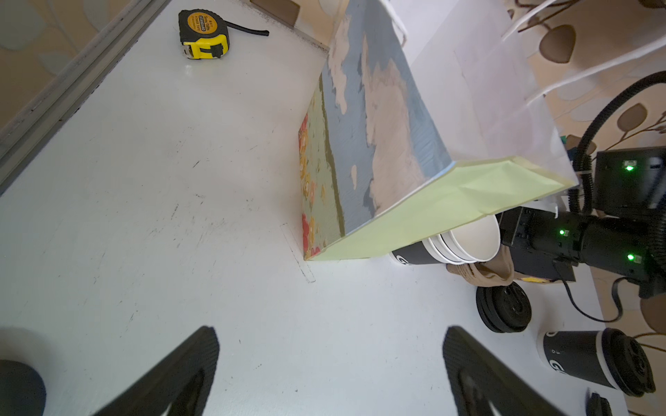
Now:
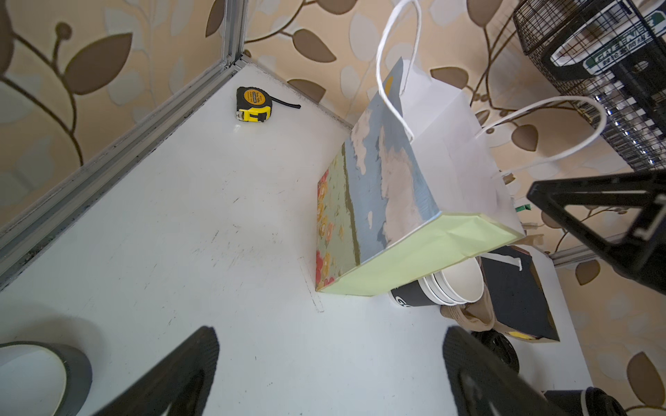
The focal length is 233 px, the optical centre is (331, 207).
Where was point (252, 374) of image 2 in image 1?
[237, 359]
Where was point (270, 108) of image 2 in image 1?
[225, 38]
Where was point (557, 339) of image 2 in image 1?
[573, 280]
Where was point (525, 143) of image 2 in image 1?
[556, 52]
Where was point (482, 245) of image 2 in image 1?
[510, 199]
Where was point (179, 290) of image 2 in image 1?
[138, 280]
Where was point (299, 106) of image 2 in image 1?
[267, 33]
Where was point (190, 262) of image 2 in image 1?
[147, 246]
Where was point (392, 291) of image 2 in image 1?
[393, 252]
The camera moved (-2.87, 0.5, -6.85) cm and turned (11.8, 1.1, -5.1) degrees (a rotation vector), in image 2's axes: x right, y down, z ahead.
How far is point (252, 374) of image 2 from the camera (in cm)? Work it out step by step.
Match in image 1: (237, 359)
Lens distortion: small, but non-square pixels can throw off triangulation
Estimated depth ≈ 29.6 cm
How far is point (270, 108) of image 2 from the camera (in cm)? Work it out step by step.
Match in image 1: (225, 38)
Lens distortion: small, but non-square pixels can throw off triangulation
Estimated depth ≈ 47.2 cm
